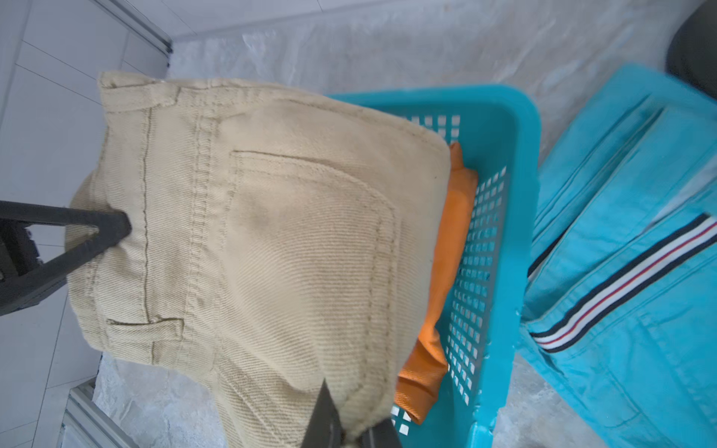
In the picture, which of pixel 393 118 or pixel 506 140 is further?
pixel 506 140

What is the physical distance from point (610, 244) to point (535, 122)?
12.6cm

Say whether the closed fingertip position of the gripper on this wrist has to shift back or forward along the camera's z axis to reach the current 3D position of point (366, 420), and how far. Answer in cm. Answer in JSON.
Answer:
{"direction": "back", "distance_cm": 2.8}

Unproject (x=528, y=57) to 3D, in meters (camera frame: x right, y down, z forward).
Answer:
(0.188, -0.170, 0.265)

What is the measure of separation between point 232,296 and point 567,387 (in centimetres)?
27.2

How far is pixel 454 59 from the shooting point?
29.7cm

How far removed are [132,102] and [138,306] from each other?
0.427 feet

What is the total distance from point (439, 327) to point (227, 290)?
0.21 m

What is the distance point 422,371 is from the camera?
218 mm

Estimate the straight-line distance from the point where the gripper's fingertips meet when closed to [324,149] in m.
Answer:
0.09

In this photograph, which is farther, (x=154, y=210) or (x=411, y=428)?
(x=411, y=428)

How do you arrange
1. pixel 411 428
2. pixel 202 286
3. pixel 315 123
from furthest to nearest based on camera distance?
pixel 411 428
pixel 202 286
pixel 315 123

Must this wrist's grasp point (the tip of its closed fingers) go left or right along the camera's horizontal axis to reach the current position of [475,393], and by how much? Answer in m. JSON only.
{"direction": "right", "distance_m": 0.081}

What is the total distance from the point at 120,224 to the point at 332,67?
1.047 feet

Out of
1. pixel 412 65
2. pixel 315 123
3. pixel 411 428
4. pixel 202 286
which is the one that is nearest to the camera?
pixel 315 123

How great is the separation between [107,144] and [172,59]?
491 mm

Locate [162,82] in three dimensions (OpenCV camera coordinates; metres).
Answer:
(-0.128, -0.092, 0.170)

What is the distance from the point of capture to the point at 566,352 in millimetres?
200

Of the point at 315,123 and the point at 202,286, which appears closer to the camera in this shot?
the point at 315,123

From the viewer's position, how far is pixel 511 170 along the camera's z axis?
168 mm

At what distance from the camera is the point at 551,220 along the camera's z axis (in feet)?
0.75

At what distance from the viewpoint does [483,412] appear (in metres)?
0.16

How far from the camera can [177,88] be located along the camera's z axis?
162 mm

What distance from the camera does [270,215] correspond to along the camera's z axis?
12.3 cm

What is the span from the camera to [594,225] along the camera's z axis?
0.21 metres

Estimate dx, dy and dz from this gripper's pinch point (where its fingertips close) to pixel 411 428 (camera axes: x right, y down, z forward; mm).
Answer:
(47, 97, 104)

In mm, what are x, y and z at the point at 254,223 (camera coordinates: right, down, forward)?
(-50, -2, 130)
